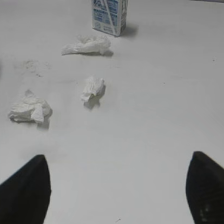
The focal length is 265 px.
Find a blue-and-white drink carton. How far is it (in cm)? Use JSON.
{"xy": [109, 15], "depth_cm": 52.0}
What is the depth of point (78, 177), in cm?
35.8
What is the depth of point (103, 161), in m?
0.37
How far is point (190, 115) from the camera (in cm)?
42.4
